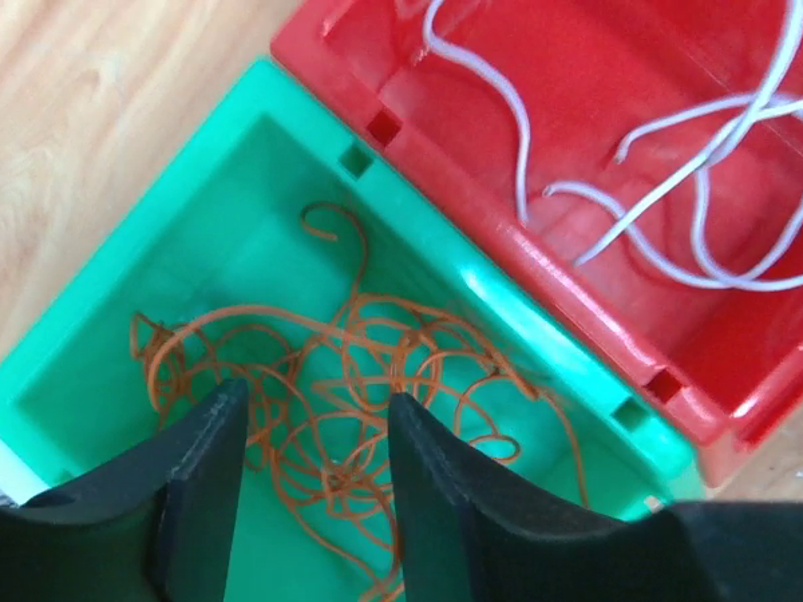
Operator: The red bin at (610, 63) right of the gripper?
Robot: yes
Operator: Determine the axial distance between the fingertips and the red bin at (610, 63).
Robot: around 4.7 inches
